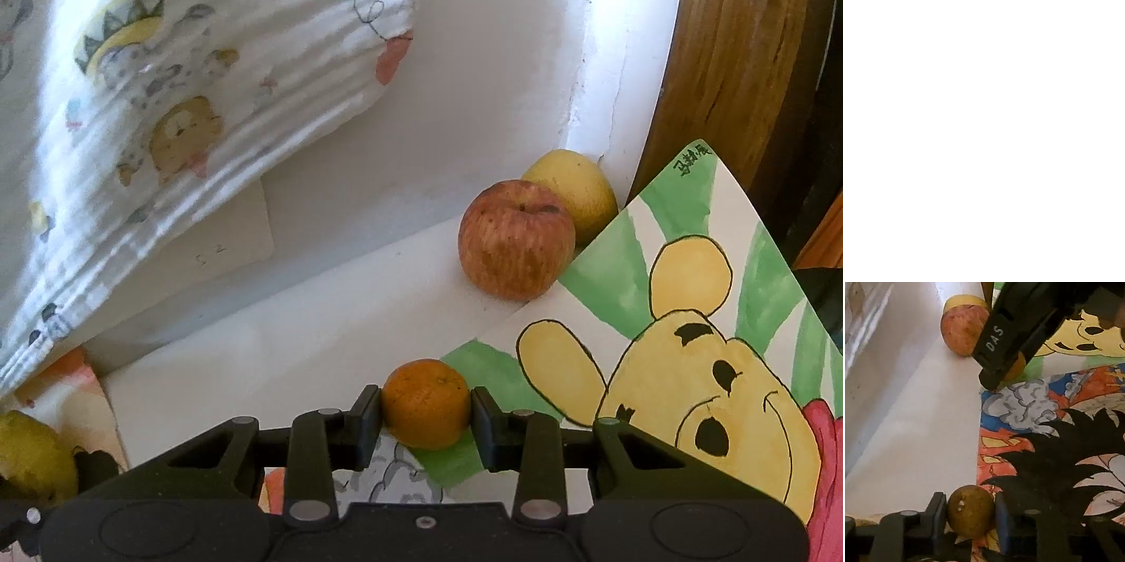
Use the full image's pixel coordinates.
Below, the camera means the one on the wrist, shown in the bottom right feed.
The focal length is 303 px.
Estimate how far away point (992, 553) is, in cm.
14.8
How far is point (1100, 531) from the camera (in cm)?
8.3
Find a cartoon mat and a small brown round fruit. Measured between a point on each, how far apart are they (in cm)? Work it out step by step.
Cartoon mat: pixel (1065, 454), depth ≈ 19.3 cm
Small brown round fruit: pixel (970, 511), depth ≈ 13.6 cm
Difference in the image plane ≈ 6.7 cm
Depth difference = 19.3 - 13.6 = 5.7 cm
Straight-line distance = √(difference in the image plane² + depth difference²) = √(6.7² + 5.7²) = 8.8 cm
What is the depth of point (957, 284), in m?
0.419
